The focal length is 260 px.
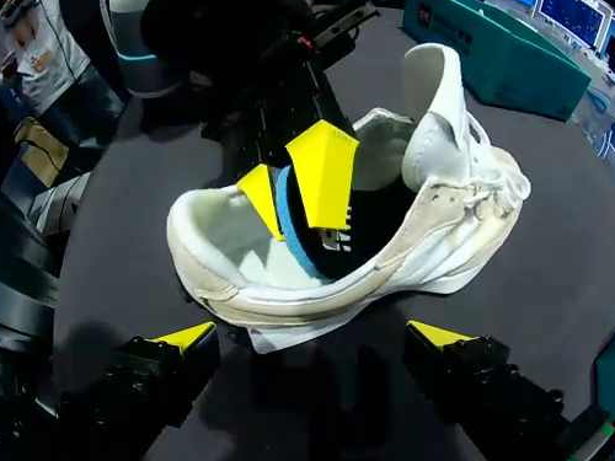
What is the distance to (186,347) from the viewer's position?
0.266 ft

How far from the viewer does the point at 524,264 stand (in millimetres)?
191

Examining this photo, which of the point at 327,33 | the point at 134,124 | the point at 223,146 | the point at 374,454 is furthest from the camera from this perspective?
the point at 134,124

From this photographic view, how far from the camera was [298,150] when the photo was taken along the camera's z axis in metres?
0.106

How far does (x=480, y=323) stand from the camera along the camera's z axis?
172mm

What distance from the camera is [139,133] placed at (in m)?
0.313

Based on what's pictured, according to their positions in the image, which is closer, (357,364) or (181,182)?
(357,364)

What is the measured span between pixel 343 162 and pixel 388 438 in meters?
0.186

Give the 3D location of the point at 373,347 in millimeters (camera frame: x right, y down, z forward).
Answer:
(48, 85, 173)

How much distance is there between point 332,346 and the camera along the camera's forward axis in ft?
0.576

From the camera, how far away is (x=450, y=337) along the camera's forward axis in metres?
0.082

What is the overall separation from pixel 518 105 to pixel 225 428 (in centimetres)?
58.9

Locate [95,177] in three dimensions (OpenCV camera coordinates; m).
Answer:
(-0.306, -0.077, 0.278)

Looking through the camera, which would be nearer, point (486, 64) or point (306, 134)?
point (306, 134)

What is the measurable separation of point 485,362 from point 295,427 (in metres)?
0.147

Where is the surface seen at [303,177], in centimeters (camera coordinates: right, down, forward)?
(-0.2, -2.1, 10.3)

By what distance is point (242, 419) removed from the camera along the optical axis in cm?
15.0

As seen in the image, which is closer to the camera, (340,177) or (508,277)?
(340,177)

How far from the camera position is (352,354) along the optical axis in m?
0.172

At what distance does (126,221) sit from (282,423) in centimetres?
25.0

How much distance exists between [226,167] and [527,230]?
33.4 centimetres

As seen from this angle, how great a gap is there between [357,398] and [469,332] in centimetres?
10.4

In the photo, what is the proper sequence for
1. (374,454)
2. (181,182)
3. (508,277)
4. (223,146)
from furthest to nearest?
(223,146)
(181,182)
(508,277)
(374,454)
